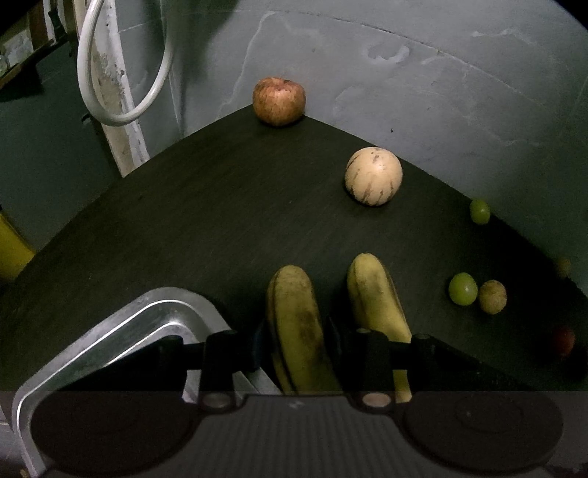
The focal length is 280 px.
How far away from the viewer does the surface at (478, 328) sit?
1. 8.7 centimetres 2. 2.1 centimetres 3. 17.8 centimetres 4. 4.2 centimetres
3.
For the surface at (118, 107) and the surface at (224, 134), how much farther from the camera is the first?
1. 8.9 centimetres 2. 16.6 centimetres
1.
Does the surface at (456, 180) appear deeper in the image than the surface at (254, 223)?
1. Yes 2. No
1.
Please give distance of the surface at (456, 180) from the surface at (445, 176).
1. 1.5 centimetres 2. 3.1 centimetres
1.
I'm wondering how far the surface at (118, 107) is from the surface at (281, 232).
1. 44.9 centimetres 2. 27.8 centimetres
1.
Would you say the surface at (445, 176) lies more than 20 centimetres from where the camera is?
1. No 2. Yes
2.
